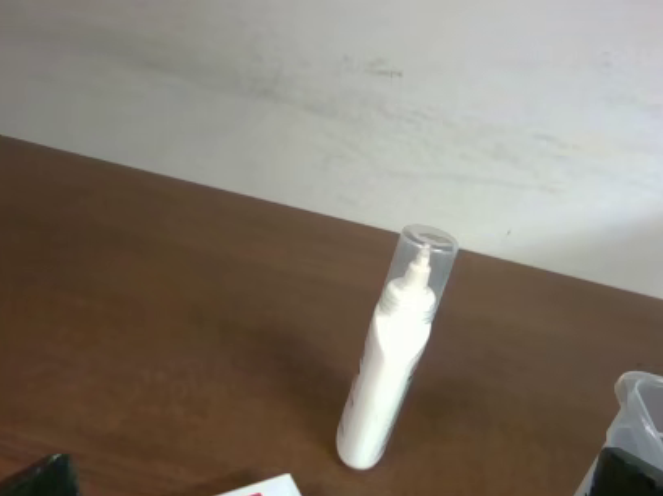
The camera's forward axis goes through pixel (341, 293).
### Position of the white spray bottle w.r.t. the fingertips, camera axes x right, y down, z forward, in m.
0.043, -0.055, 0.161

